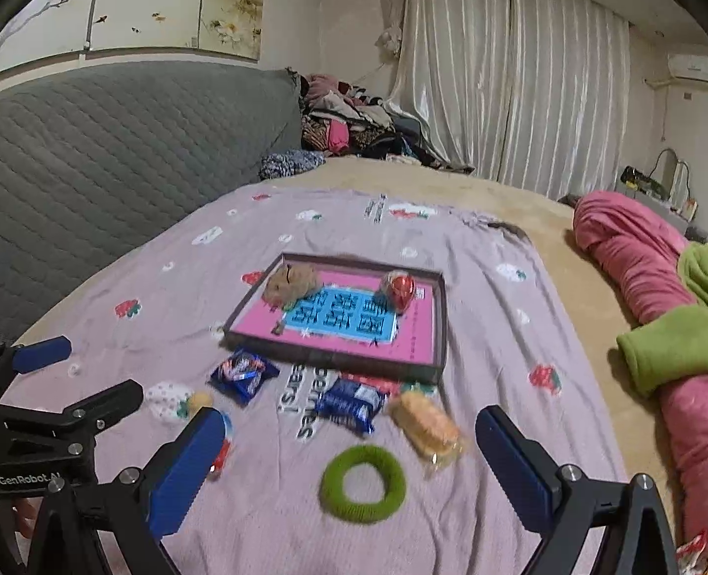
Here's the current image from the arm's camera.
**Question:** nearer the camera? point x=602, y=350 or point x=250, y=162
Answer in JSON.
**Answer:** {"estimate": "point x=602, y=350"}

**Question:** What's the distance to point x=451, y=222 from the camera position? [inches] Answer in JSON.
**Answer:** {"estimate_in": 32}

**Question:** Tell me the distance from the viewpoint to point x=244, y=292. [inches] Answer in JSON.
**Answer:** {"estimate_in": 20}

**Question:** Which is closer to the camera if you compare point x=428, y=254 and point x=449, y=186? Answer in JSON.
**Answer:** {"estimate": "point x=428, y=254"}

**Question:** Based on this photo, what's the distance between point x=602, y=350 and point x=428, y=254? [inches] Answer in JSON.
**Answer:** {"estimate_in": 16}

**Question:** How far is point x=561, y=336 from me, looking through this camera? [inches] Answer in JSON.
**Answer:** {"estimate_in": 17}

**Question:** Not the pixel distance, the real one: how far is point x=561, y=336 from point x=449, y=186? [inches] Answer in JSON.
**Answer:** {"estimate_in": 38}

